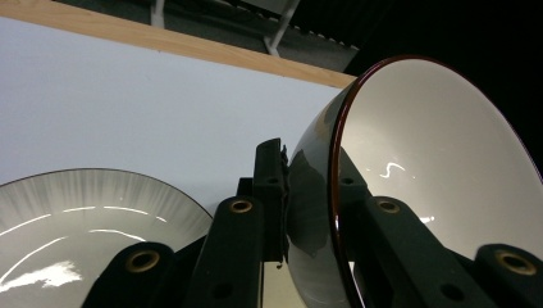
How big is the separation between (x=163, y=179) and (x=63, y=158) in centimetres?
7.9

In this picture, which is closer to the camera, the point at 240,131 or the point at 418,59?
the point at 418,59

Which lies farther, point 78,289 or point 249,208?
point 78,289

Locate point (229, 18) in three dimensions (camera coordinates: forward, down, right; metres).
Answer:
(1.988, -0.972, -0.300)

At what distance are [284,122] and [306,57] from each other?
1902 millimetres

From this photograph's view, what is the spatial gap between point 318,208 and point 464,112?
135mm

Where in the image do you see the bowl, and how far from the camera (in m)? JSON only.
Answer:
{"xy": [434, 148], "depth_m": 0.173}

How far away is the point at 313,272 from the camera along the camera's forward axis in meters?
0.08

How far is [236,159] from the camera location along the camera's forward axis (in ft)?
1.01

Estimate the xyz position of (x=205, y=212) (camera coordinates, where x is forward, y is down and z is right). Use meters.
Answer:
(0.215, 0.045, -0.051)

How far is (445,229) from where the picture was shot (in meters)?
0.17

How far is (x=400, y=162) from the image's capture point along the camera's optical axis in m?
0.18

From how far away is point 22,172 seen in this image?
206 millimetres

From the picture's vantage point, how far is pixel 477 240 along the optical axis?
0.16m

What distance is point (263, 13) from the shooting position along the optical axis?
7.040 feet

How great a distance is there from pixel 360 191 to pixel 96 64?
0.33 m

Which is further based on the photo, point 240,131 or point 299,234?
point 240,131

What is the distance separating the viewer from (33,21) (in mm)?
332

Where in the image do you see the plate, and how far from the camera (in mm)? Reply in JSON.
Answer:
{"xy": [77, 212], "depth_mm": 193}
